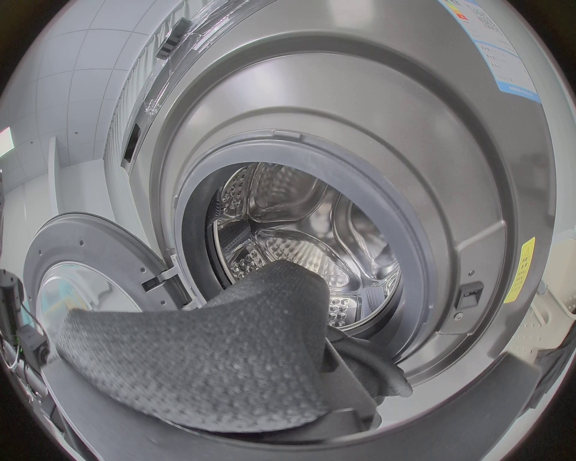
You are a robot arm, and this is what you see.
### camera to the drum at (x=300, y=228) distance pls
Close to 45.2 cm.

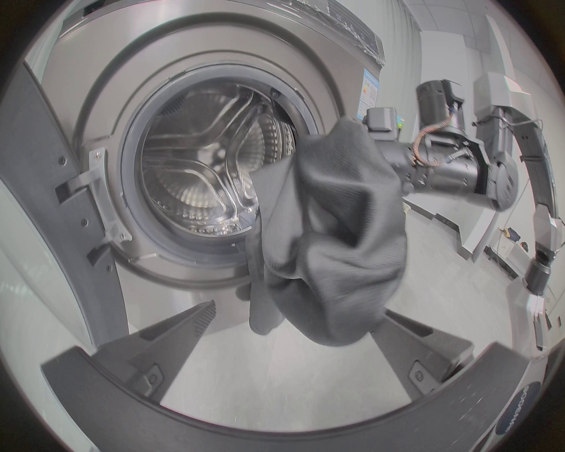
### camera to the spot at (x=327, y=353) distance pls
Close to 39.0 cm.

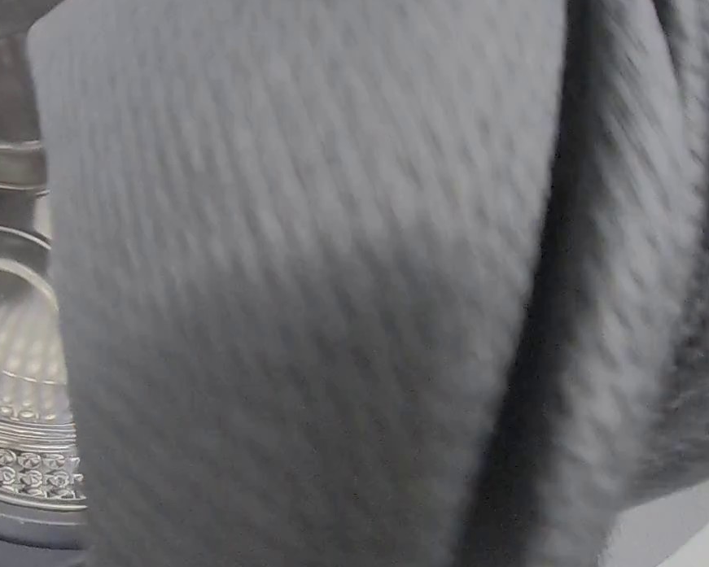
### camera to the spot at (x=19, y=233) distance pls
Close to 30.3 cm.

